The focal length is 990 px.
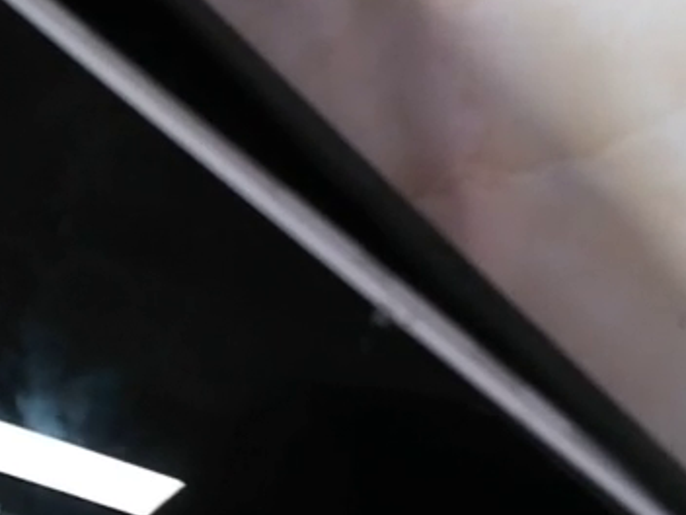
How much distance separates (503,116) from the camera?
4.61 inches

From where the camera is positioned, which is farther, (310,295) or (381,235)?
(381,235)

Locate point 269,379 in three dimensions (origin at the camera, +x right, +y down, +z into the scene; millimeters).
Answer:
(-7, 12, 95)

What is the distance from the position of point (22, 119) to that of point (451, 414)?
5.2 centimetres

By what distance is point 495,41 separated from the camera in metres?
0.118

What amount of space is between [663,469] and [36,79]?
0.251 feet

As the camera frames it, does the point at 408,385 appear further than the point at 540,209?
No

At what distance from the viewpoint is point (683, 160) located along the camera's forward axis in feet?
0.341

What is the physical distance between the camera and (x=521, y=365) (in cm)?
11.0

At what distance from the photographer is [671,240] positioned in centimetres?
10.5

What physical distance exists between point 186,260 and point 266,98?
45 mm

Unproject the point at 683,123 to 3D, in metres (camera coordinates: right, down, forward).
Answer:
(0.037, -0.014, 0.104)

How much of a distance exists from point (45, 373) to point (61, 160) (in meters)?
0.022

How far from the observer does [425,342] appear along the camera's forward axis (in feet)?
0.299

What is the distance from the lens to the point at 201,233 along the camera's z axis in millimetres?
95

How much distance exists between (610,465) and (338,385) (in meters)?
0.027

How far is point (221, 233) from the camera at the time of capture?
9.5 centimetres

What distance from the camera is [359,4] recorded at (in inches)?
5.13

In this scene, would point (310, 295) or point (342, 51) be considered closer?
point (310, 295)

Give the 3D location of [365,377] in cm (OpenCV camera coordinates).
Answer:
(0.2, 1.1, 9.3)

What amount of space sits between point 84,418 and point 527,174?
0.057 metres
